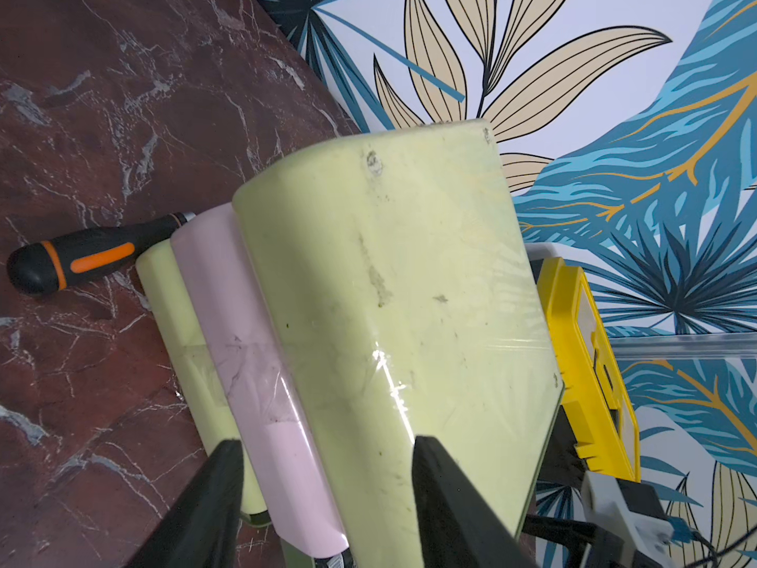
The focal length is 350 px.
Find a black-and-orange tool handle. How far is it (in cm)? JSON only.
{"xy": [47, 266], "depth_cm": 22.2}
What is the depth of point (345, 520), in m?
0.168
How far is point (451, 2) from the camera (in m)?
0.389
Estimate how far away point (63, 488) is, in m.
0.233
